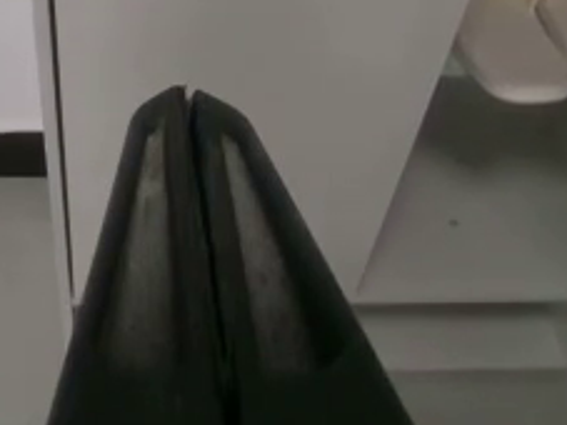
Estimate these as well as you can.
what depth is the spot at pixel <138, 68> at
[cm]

about 49 cm

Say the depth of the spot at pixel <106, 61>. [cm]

about 48 cm

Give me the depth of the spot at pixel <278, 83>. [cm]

about 53 cm

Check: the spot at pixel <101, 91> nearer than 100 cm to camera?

yes

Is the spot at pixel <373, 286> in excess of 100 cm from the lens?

no

